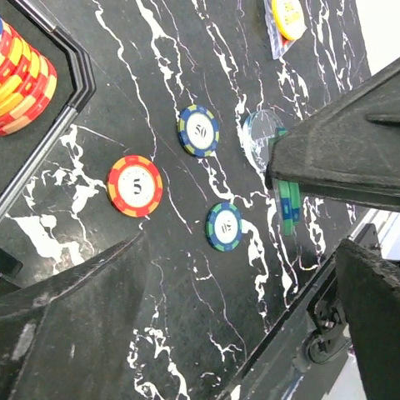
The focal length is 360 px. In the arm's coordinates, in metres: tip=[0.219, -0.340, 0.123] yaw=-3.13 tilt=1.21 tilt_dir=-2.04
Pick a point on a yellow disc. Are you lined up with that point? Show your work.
Yellow disc: pixel (288, 16)
Where the gripper would land if it went straight down: (103, 244)
Gap right in the image ≈ 0.171 m
Gap up in the image ≈ 0.223 m
Image right, in the arm's axes = (cos(yaw), sin(yaw)) = (cos(-3.13), sin(-3.13)) = (-1.000, -0.012)
Image up, in the arm's axes = (-sin(yaw), cos(yaw)) = (0.012, -1.000)
Move = gap right · image right + gap up · image up = 0.171 · (-1.000, -0.012) + 0.223 · (0.012, -1.000) = (-0.168, -0.225) m
Target = tip + move = (0.219, -0.340) + (-0.168, -0.225) = (0.051, -0.565) m
Distance to move = √((-0.168)² + (-0.225)²) = 0.281 m
Lined up (within 0.02 m)? 0.281 ≥ 0.02, so no
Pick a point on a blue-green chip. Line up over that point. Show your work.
Blue-green chip: pixel (224, 226)
Where the gripper would land if it went straight down: (103, 244)
Gap right in the image ≈ 0.103 m
Gap up in the image ≈ 0.015 m
Image right, in the arm's axes = (cos(yaw), sin(yaw)) = (cos(-3.13), sin(-3.13)) = (-1.000, -0.012)
Image up, in the arm's axes = (-sin(yaw), cos(yaw)) = (0.012, -1.000)
Move = gap right · image right + gap up · image up = 0.103 · (-1.000, -0.012) + 0.015 · (0.012, -1.000) = (-0.103, -0.016) m
Target = tip + move = (0.219, -0.340) + (-0.103, -0.016) = (0.116, -0.356) m
Distance to move = √((-0.103)² + (-0.016)²) = 0.104 m
Lined up before moving (within 0.02 m)? 0.104 ≥ 0.02, so no
